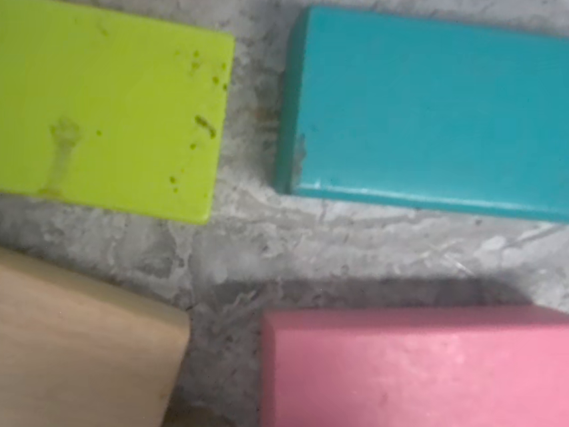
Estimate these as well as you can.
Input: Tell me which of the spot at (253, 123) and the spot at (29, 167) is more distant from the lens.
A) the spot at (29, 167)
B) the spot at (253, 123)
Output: B
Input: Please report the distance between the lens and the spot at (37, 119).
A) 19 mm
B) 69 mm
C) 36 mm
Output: B
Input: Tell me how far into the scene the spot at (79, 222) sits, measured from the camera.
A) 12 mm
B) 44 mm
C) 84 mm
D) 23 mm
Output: C
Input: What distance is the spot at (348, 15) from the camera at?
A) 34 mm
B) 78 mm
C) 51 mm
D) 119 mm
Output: B
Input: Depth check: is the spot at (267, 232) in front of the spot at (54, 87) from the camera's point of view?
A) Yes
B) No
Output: B
